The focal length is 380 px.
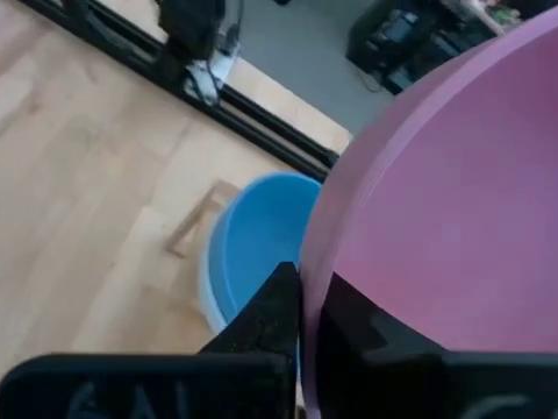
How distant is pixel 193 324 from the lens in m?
0.476

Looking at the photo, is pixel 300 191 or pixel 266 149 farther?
pixel 266 149

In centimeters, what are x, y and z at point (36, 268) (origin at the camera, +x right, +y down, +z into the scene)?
(-27.1, 6.6, 40.3)

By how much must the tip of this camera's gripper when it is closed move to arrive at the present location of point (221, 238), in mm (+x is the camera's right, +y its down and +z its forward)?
(-44, 0, 148)

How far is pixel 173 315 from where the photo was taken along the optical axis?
467 millimetres

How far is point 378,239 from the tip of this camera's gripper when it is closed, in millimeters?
30

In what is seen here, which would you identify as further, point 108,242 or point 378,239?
point 108,242

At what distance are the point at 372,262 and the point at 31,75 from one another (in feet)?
1.828

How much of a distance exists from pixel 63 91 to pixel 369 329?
573mm

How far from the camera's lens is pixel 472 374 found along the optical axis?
0.036m

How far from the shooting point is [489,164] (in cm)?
12.4

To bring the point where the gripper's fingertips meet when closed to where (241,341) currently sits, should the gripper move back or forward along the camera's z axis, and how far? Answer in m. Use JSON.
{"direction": "back", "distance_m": 0.048}

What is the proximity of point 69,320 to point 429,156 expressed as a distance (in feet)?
1.384

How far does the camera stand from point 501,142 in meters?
0.121

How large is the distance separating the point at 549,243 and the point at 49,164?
50.4 cm

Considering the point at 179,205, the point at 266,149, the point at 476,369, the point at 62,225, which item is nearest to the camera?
the point at 476,369

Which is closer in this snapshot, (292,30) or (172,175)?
(172,175)

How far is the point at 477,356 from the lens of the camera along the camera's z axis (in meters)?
0.037

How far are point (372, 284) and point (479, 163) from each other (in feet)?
0.168

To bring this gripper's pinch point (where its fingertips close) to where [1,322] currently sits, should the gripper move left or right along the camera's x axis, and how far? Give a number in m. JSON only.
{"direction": "left", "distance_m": 0.288}

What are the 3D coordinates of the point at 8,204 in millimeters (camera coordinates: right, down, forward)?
(-311, -6, 413)

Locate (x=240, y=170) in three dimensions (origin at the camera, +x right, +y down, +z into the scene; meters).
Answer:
(-0.066, -0.065, 0.626)

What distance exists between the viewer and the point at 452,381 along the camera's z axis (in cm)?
3.6

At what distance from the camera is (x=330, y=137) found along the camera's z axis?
802 mm

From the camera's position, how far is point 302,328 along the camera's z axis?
0.086 metres

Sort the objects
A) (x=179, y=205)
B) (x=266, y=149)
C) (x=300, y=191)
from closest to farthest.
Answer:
(x=300, y=191) < (x=179, y=205) < (x=266, y=149)
